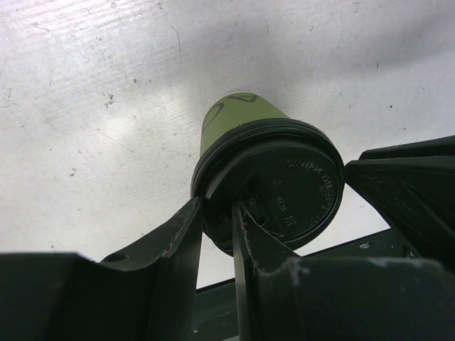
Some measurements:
### Distance from the end of the fingers to the takeout coffee @ (238, 117), please. In centimeters, please. Number only.
5.7

### How far to the side of the end effector does the black lid @ (284, 192) lie, in centimeters? Number only. Use signs: + is left.
-3.6

### How far forward is the black lid @ (284, 192), measured from the fingertips along where the gripper points, in centimeters? Number only.
0.6

